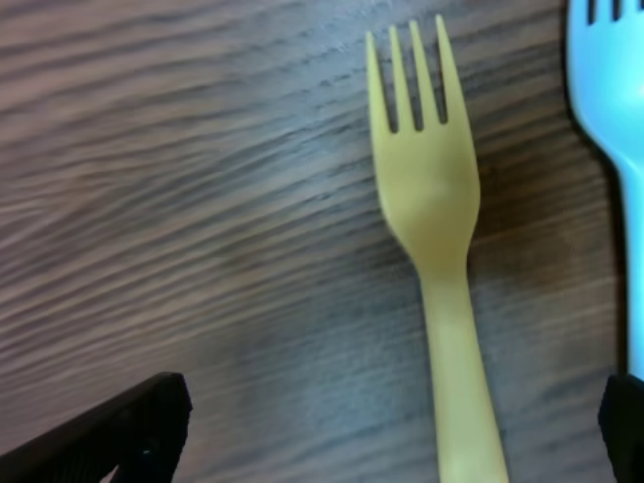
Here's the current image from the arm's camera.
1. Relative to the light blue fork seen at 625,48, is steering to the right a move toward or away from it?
toward
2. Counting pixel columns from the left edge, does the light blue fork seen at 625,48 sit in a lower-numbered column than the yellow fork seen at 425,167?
no
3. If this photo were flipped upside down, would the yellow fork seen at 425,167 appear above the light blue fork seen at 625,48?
yes
